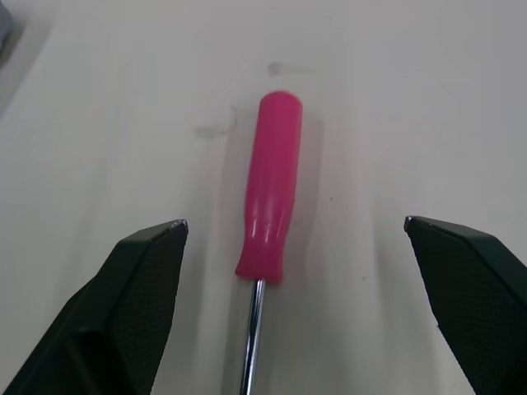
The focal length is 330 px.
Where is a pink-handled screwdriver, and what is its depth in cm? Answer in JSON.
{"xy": [268, 188], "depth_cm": 13.0}
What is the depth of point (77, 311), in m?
0.058
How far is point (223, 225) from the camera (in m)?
0.137
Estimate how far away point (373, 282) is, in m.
0.123
